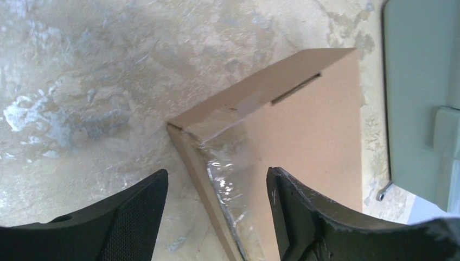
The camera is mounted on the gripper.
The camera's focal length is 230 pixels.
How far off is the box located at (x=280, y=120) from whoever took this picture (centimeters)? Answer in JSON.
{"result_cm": 17.5}
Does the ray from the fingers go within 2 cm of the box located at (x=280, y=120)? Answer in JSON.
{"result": false}
